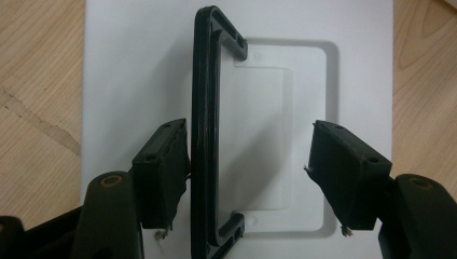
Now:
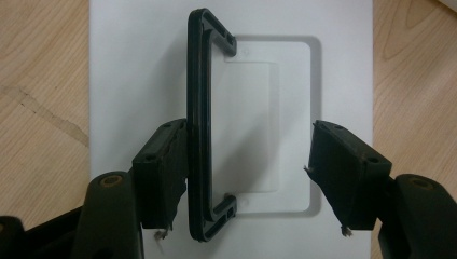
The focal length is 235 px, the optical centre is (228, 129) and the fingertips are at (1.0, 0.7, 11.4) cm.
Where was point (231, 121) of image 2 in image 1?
[238, 127]
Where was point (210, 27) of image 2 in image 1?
[220, 27]
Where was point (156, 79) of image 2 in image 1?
[158, 82]
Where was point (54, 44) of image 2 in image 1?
[44, 42]
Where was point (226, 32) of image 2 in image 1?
[237, 34]
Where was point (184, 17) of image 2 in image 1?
[191, 16]
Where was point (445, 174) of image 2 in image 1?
out of view
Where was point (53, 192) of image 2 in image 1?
[38, 206]
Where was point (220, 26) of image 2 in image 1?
[230, 27]
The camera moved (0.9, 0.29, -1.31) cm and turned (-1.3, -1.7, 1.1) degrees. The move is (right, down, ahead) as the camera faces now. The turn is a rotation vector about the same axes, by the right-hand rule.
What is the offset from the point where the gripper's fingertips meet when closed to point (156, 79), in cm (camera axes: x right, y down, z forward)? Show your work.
In image 1: (158, 82)
Lens distortion: small
Without the rotation = (158, 82) rotated by (1.3, 1.7, -1.1) degrees = (164, 78)
Disparity in x = 164 − 156 = 8 px, too small to triangulate
Estimated depth ≈ 14.9 cm
Right of the camera = (x − centre x) × depth ÷ focal length = (156 − 228) × 14.9 ÷ 235 = -4.6 cm
Down from the camera = (y − centre y) × depth ÷ focal length = (79 − 129) × 14.9 ÷ 235 = -3.2 cm
From the fingertips = (right, down, depth) − fingertips = (-4.6, -3.2, 14.9) − (1.0, 0.7, 11.4) = (-5.6, -3.9, 3.5) cm
Is that point where the fingertips would close? no
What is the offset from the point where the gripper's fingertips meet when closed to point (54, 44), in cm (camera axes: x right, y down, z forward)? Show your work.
In image 1: (44, 42)
Lens distortion: small
Without the rotation = (44, 42) rotated by (1.3, 1.7, -1.1) degrees = (52, 41)
Disparity in y = 41 − 44 = -3 px, too small to triangulate
Estimated depth ≈ 16.8 cm
Right of the camera ≈ -12.6 cm
Down from the camera ≈ -6.1 cm
From the fingertips = (right, down, depth) − fingertips = (-12.6, -6.1, 16.8) − (1.0, 0.7, 11.4) = (-13.6, -6.8, 5.4) cm
Is that point where the fingertips would close? no
